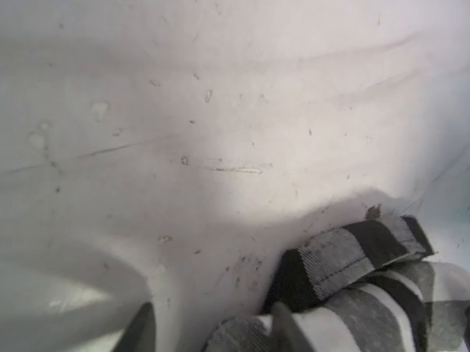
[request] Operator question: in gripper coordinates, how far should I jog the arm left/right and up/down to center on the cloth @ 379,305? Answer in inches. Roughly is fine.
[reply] 3 right, then 1 down
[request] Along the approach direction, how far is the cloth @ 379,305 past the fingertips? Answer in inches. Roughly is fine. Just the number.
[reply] 1
